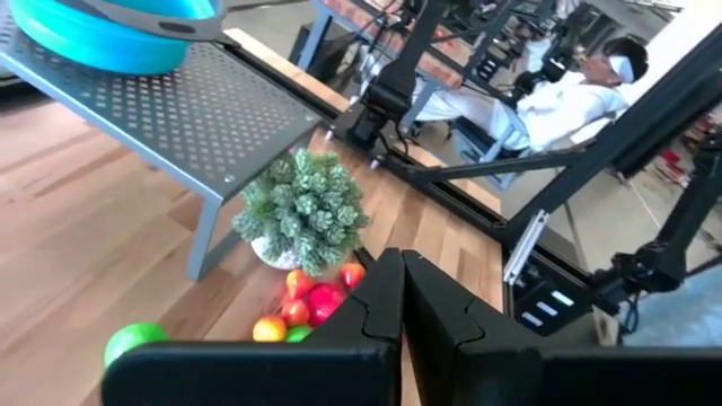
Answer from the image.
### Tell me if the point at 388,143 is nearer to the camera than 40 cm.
no

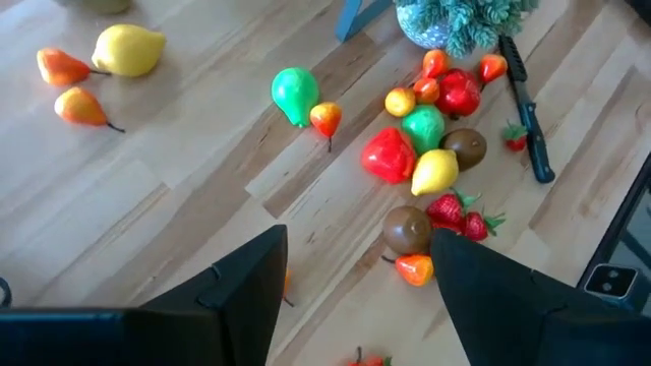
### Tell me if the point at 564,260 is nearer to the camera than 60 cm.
yes

